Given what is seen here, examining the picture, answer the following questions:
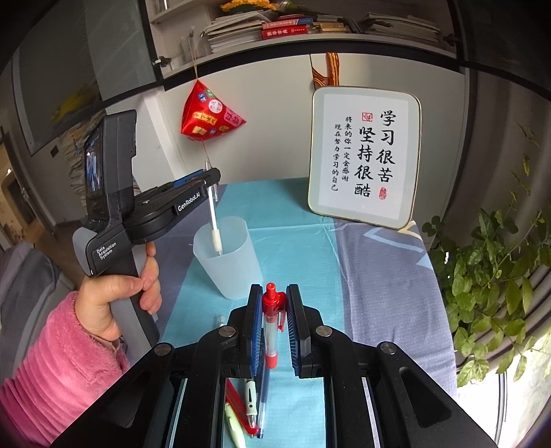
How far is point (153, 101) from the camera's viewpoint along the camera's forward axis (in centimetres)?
55.1

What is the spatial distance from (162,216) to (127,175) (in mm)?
42

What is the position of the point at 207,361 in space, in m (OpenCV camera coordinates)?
(-0.023, 0.044, 0.062)

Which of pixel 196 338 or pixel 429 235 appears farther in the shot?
pixel 429 235

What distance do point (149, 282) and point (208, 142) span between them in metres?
0.645

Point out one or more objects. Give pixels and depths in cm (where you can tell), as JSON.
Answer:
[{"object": "leafy plant", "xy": [489, 276]}, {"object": "framed calligraphy sign", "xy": [365, 159], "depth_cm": 31.8}, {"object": "red pen", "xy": [272, 324], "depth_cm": 12.7}, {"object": "blue-and-grey tablecloth", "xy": [379, 276], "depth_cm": 27.7}, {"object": "cup", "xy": [229, 258], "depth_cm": 23.3}]

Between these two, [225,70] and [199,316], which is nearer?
[199,316]

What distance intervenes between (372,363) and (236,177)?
775 millimetres

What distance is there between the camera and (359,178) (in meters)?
0.335

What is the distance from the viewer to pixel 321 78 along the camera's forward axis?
18.26 inches

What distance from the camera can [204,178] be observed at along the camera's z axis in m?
0.202

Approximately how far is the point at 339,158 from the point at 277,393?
0.362 meters

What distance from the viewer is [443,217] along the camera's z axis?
714mm

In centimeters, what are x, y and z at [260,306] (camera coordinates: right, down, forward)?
(-0.7, 3.8, 11.1)

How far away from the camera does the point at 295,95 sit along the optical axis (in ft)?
1.732

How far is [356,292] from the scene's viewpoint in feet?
0.875

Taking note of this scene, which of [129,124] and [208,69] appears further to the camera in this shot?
[208,69]

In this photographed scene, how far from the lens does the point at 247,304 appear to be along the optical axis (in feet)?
0.332
